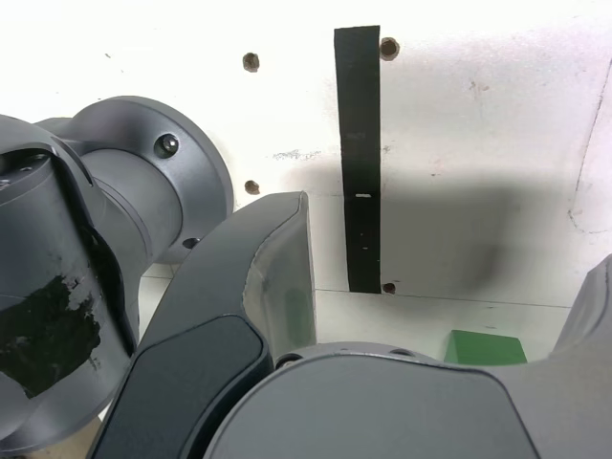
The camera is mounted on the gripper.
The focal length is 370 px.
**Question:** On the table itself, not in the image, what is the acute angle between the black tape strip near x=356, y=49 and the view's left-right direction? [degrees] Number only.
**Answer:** 84

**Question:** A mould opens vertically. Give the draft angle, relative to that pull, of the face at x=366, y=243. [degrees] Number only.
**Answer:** 90

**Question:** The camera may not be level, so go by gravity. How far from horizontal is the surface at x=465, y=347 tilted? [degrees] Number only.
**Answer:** 89

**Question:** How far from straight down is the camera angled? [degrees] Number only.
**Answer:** 34

